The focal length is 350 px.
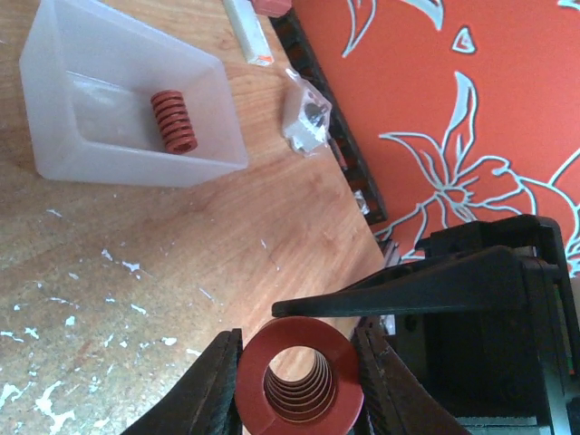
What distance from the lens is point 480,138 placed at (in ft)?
2.034

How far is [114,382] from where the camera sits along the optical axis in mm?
237

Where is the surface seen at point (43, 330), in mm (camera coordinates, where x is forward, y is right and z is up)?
(213, -155, -66)

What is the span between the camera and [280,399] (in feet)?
0.294

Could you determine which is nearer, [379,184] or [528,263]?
[528,263]

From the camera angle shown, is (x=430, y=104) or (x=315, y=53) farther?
(x=315, y=53)

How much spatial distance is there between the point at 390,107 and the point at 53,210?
0.583 metres

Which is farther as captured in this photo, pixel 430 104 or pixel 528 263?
pixel 430 104

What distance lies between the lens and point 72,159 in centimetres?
21.1

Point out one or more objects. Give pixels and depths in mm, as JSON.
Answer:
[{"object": "translucent box", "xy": [54, 54], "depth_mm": 200}, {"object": "small red spring", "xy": [172, 120], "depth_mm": 314}]

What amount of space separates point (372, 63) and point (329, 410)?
66.9 centimetres

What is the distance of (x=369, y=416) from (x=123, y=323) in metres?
0.227

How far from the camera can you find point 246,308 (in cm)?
35.7

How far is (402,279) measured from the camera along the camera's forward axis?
114 mm

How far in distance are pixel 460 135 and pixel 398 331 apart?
1.859 ft

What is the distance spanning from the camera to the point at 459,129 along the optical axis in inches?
24.72

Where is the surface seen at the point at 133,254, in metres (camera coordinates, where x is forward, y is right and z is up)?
(0.276, -0.127, -0.025)

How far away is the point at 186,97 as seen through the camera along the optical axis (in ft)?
1.119
